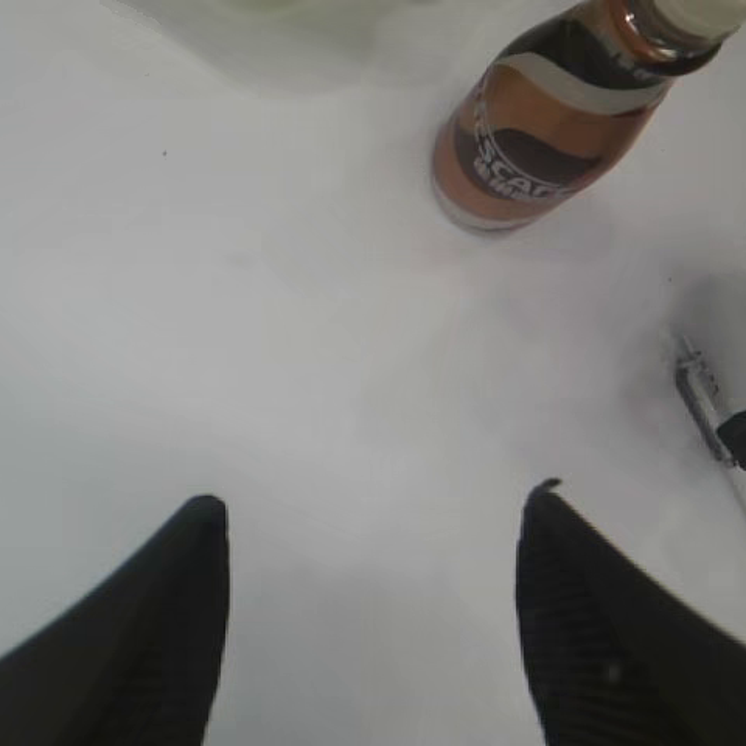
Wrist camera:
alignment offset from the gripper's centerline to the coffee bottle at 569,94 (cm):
right: 6.1, up: 6.1
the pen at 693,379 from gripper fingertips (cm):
27.0
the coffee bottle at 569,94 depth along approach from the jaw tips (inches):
5.9
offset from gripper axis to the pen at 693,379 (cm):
right: 14.6, down: 6.5
